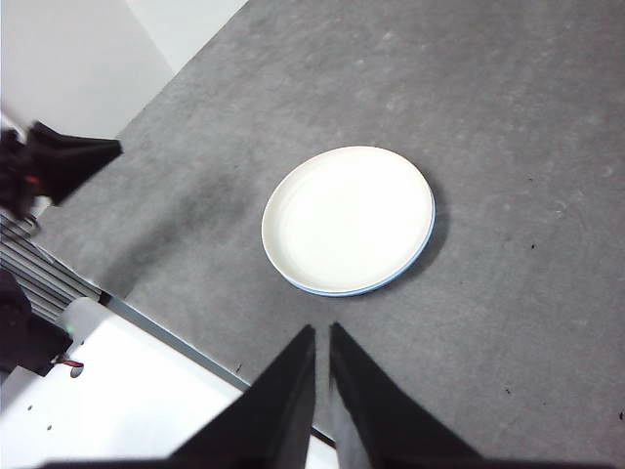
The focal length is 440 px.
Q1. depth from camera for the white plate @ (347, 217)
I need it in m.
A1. 0.530

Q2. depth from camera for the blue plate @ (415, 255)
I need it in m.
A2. 0.449

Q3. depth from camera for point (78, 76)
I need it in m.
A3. 1.372

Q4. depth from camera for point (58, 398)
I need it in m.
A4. 0.534

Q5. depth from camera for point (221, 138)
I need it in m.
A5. 0.734

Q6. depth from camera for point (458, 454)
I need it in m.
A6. 0.067

